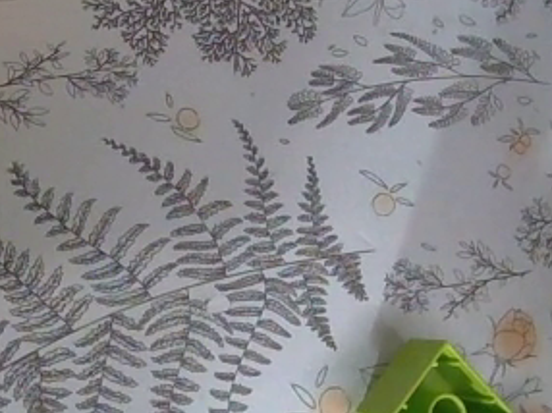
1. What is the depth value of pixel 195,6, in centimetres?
24.3 cm
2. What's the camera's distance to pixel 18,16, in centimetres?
21.8 cm
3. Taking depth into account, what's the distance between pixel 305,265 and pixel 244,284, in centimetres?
2.2 cm
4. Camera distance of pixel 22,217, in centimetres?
21.2 cm
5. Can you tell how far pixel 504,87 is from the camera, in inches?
11.4 in
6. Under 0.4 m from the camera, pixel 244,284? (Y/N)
Y
